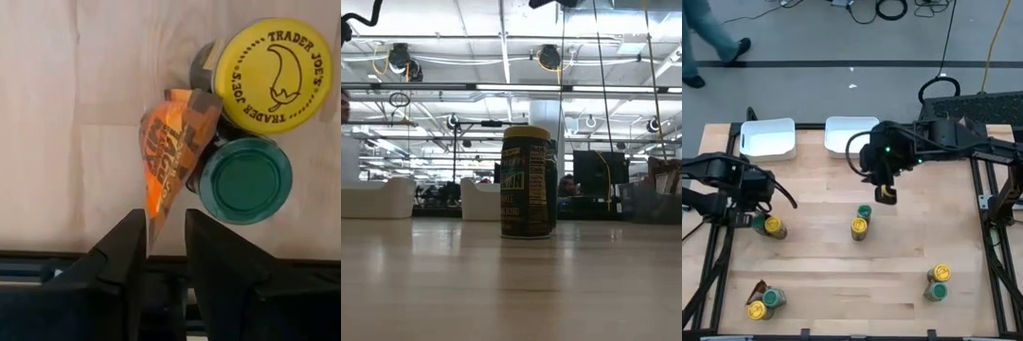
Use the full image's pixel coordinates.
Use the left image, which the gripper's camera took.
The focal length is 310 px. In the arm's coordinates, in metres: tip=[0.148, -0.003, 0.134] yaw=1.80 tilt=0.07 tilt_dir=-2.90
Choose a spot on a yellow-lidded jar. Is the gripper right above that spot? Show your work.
Yellow-lidded jar: pixel (274, 73)
Where the gripper would land: (149, 148)
Error right in the picture ≈ 0.047 m
Error up in the picture ≈ 0.053 m
Picture right, in the arm's axes = (cos(yaw), sin(yaw)) = (cos(1.80), sin(1.80)) = (-0.227, 0.974)
Picture up, in the arm's axes = (-sin(yaw), cos(yaw)) = (-0.974, -0.227)
Move = error right * picture right + error up * picture up = 0.047 * (-0.227, 0.974) + 0.053 * (-0.974, -0.227) = (-0.062, 0.034) m
Goal = tip + move = (0.148, -0.003) + (-0.062, 0.034) = (0.086, 0.031) m
Distance to move = sqrt((-0.062)^2 + 0.034^2) = 0.071 m
Lined up (within 0.02 m)? 0.071 >= 0.02, so no
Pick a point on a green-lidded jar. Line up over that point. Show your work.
Green-lidded jar: pixel (244, 180)
Where the gripper would land: (149, 148)
Error right in the picture ≈ 0.039 m
Error up in the picture ≈ 0.006 m, ignoring height (the point only appears below the landing spot because of the viewpoint)
Picture right, in the arm's axes = (cos(yaw), sin(yaw)) = (cos(1.80), sin(1.80)) = (-0.227, 0.974)
Picture up, in the arm's axes = (-sin(yaw), cos(yaw)) = (-0.974, -0.227)
Move = error right * picture right + error up * picture up = 0.039 * (-0.227, 0.974) + 0.006 * (-0.974, -0.227) = (-0.015, 0.037) m
Goal = tip + move = (0.148, -0.003) + (-0.015, 0.037) = (0.133, 0.034) m
Distance to move = sqrt((-0.015)^2 + 0.037^2) = 0.040 m
Already lined up (within 0.02 m)? 0.040 >= 0.02, so no
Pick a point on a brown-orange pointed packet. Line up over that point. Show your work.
Brown-orange pointed packet: pixel (176, 142)
Where the gripper would land: (149, 148)
Error right in the picture ≈ 0.010 m
Error up in the picture ≈ 0.020 m
Picture right, in the arm's axes = (cos(yaw), sin(yaw)) = (cos(1.80), sin(1.80)) = (-0.227, 0.974)
Picture up, in the arm's axes = (-sin(yaw), cos(yaw)) = (-0.974, -0.227)
Move = error right * picture right + error up * picture up = 0.010 * (-0.227, 0.974) + 0.020 * (-0.974, -0.227) = (-0.022, 0.005) m
Goal = tip + move = (0.148, -0.003) + (-0.022, 0.005) = (0.126, 0.002) m
Distance to move = sqrt((-0.022)^2 + 0.005^2) = 0.023 m
Already lined up (within 0.02 m)? 0.023 >= 0.02, so no
